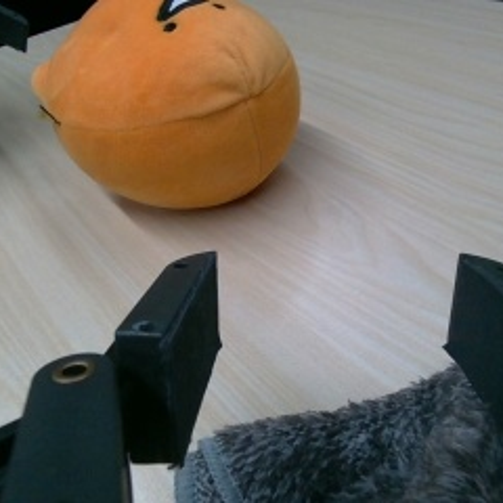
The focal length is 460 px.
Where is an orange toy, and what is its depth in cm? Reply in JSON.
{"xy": [166, 86], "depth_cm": 19.7}
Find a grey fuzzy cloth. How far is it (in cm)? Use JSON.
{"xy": [409, 445], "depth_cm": 14.0}
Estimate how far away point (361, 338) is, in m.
0.190
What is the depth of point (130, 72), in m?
0.199
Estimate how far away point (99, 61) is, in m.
0.205
